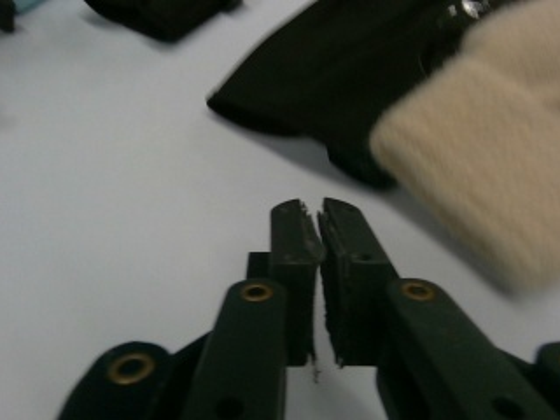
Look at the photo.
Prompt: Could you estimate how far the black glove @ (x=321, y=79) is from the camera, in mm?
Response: 168

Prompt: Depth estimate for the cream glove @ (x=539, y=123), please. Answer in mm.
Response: 125

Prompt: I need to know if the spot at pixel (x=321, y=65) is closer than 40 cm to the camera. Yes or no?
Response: yes

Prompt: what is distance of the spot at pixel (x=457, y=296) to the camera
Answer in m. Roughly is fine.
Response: 0.12

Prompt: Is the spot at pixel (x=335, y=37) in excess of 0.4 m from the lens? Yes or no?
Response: no

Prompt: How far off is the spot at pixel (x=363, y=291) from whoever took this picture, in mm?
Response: 75

